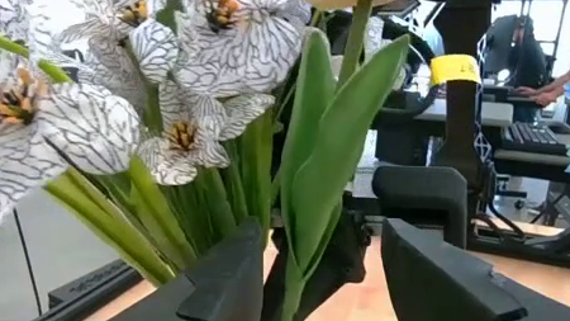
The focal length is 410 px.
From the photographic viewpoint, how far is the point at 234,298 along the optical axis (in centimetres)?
7.0

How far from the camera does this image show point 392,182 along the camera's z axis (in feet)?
0.580

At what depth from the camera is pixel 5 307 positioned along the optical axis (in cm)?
174.5

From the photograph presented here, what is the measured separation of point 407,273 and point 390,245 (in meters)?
0.011

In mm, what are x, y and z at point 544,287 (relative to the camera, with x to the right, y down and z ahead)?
(351, 172, 546)

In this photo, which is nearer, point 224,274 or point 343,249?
point 224,274

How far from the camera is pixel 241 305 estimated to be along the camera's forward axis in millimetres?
75

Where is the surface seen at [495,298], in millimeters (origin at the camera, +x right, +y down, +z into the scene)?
(34, 22, 64)

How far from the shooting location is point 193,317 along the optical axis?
59 mm

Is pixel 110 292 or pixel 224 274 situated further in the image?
pixel 110 292

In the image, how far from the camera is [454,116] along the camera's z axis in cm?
56.3

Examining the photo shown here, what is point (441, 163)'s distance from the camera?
0.596 metres

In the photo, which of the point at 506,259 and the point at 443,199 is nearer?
the point at 443,199

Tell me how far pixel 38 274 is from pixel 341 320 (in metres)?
2.080

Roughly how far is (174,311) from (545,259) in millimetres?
703

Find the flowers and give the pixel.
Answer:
(181, 56)

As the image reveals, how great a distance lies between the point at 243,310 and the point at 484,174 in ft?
1.966

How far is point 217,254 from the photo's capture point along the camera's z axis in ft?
0.270
